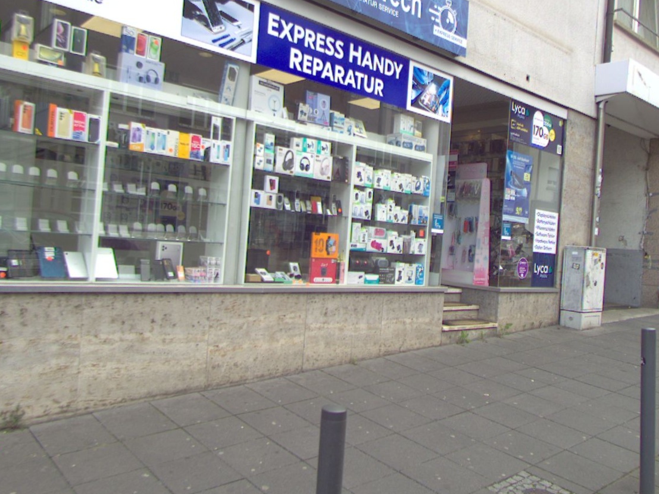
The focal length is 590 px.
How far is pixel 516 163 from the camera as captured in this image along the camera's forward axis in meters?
7.36

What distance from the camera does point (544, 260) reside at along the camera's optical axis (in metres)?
7.89

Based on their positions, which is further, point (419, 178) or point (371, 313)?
point (419, 178)

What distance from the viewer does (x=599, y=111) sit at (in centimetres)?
855

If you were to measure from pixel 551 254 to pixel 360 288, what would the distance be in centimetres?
359

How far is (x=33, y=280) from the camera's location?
3900 mm

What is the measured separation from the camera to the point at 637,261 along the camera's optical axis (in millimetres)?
10791

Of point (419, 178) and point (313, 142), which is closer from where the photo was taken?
point (313, 142)

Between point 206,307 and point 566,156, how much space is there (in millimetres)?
5733

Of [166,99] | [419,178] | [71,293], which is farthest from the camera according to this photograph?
[419,178]

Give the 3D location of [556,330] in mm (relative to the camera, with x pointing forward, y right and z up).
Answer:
(7572, 2903, -1024)

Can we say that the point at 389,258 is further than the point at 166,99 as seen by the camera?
Yes

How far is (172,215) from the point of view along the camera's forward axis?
7173mm

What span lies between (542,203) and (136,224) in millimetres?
5504

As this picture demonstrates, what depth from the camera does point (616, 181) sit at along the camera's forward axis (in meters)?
11.2

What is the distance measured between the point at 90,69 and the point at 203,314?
6.18 ft

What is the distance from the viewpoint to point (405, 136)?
6084 mm

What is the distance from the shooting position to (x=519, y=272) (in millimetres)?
7828

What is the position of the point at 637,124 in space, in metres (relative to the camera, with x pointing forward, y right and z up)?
(9.95, 5.22, 2.00)

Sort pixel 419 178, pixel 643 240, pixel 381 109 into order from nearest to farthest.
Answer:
1. pixel 419 178
2. pixel 381 109
3. pixel 643 240

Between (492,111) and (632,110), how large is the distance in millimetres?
2102

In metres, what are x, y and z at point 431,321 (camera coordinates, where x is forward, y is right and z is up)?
(6.36, 1.09, -0.77)

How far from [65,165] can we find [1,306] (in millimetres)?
3032
